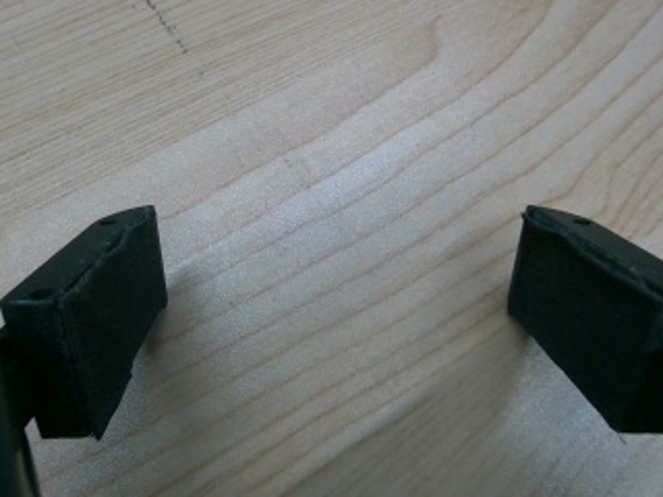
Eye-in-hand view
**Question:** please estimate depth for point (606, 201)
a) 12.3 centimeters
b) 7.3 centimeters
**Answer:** a

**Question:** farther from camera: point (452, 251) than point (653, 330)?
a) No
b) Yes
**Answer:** b

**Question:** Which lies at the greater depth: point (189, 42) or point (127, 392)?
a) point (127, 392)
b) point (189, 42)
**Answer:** b

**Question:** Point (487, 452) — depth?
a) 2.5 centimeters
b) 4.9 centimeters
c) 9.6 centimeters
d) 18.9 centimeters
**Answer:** c

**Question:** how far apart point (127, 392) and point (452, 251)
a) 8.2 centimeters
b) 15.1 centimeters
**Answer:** a

